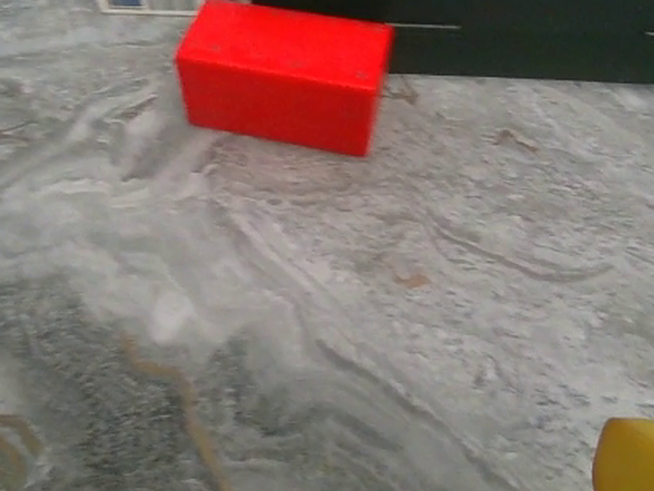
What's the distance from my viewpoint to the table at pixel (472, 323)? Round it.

It's about 0.16 m away.

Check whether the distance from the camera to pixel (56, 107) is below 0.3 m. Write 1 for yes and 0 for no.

1

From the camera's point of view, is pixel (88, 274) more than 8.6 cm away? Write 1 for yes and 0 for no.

1

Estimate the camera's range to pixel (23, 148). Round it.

Roughly 0.19 m.

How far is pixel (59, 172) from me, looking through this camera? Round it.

Roughly 0.18 m from the viewpoint.

